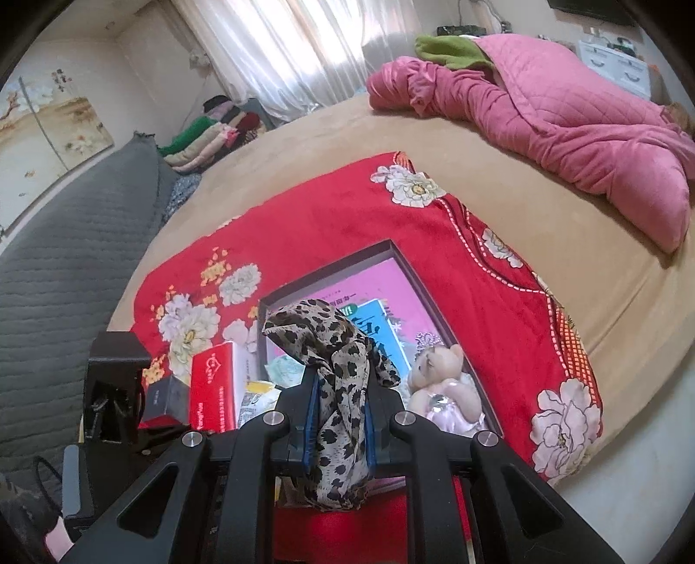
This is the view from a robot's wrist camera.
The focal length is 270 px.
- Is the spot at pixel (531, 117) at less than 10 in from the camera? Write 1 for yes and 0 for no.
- 0
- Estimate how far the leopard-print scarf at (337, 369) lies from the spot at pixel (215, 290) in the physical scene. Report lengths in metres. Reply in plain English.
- The leopard-print scarf at (337, 369) lies at a distance from the spot at pixel (215, 290) of about 0.511 m.
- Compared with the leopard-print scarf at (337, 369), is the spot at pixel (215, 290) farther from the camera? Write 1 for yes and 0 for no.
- 1
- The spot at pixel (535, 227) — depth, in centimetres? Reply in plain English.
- In this image, the depth of the spot at pixel (535, 227) is roughly 33.0 cm.
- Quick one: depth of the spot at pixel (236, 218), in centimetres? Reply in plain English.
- The spot at pixel (236, 218) lies at roughly 68.9 cm from the camera.
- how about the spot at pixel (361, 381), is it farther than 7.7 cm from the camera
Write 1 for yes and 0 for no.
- 1
